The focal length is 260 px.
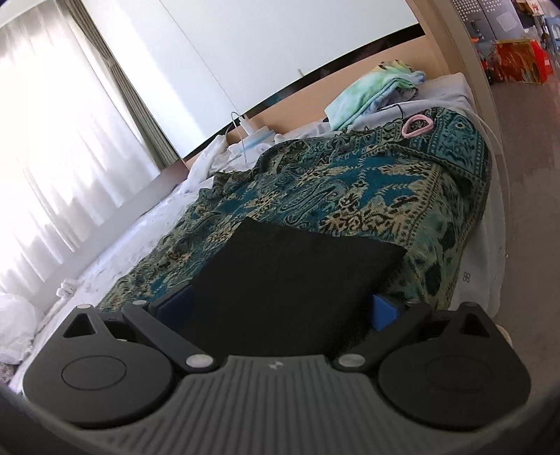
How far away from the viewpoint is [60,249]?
4.190ft

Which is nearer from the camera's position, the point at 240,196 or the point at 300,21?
the point at 240,196

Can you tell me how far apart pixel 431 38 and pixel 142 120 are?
5.862 ft

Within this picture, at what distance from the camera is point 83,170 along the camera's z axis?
4.570 ft

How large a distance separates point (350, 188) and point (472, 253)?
17.2 cm

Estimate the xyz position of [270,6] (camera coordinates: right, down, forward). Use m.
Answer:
(-0.019, -0.672, 0.600)

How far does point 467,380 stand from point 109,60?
2.250 meters

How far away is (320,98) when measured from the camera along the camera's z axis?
74.1 centimetres

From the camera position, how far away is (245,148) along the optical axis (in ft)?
3.005

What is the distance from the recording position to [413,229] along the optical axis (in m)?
0.168

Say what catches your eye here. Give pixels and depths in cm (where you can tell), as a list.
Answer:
- pink ring [418, 125]
- pant leg [291, 273]
- blanket [368, 181]: 25.1 cm
- floor [525, 174]

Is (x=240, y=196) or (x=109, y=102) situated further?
(x=109, y=102)

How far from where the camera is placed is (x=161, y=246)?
1.926 feet

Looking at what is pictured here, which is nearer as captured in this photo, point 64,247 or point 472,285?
point 472,285

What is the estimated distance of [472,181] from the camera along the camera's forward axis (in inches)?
8.53

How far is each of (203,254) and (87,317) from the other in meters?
0.297

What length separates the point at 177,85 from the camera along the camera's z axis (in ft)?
3.759

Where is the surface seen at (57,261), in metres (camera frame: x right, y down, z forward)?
(-1.438, 0.239, 1.261)
